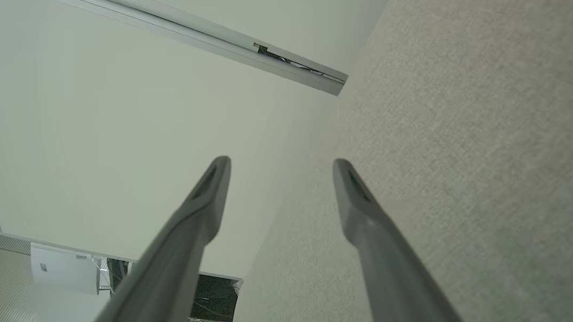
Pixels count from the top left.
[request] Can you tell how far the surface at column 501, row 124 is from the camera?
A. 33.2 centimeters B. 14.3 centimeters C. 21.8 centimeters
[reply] B.
